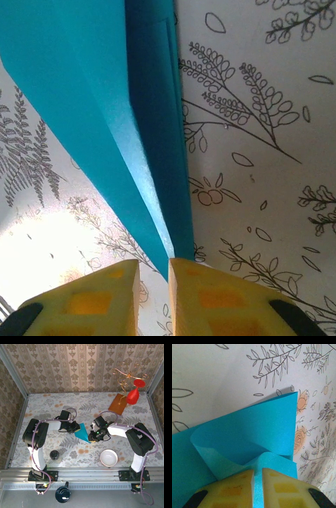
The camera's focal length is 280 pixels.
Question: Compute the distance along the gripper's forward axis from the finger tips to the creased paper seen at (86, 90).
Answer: Around 3.3 centimetres forward.

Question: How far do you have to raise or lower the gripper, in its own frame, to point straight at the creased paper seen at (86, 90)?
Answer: Shift 5.5 centimetres up to line up.

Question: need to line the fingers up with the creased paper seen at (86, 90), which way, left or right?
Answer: Confirmed: left.

